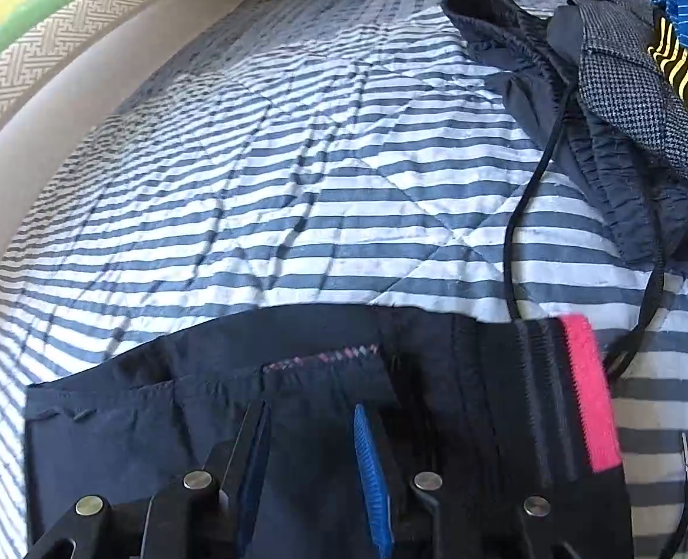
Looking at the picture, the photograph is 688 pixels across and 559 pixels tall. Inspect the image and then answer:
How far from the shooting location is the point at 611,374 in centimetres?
11.5

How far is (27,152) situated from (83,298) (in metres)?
0.613

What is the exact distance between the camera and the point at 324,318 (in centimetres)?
15.5

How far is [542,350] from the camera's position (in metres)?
0.115

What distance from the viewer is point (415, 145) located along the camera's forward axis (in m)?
0.230

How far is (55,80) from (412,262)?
37.13 inches

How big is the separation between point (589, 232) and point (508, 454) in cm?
11.9

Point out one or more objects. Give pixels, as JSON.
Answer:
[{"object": "pink-edged waistband", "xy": [589, 392]}]

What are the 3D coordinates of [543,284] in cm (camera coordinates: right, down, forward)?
(9.2, 0.0, 14.9)

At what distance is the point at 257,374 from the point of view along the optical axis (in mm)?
142

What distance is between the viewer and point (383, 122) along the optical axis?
25.8 cm

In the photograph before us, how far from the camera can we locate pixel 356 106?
283 millimetres

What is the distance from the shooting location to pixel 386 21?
0.422 metres

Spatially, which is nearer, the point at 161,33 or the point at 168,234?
the point at 168,234

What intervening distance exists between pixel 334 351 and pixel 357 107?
226 mm

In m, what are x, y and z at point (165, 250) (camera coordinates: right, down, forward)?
(-0.144, -0.026, 0.269)

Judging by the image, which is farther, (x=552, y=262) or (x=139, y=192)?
(x=139, y=192)
